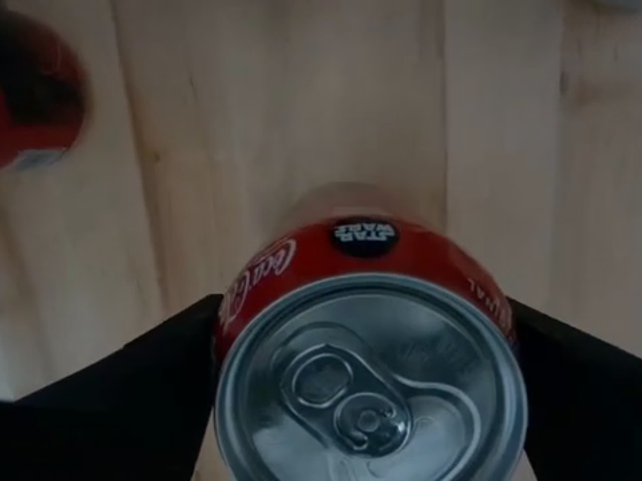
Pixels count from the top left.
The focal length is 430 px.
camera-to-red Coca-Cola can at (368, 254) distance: 3.0 inches.
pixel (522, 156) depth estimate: 7.4 inches.
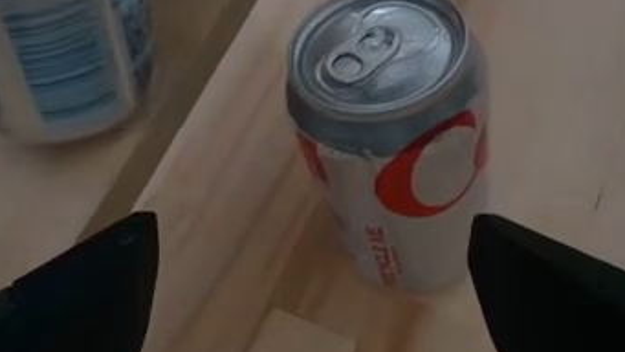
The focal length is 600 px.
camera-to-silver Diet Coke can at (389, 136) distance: 6.8 inches.
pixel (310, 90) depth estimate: 7.1 inches.
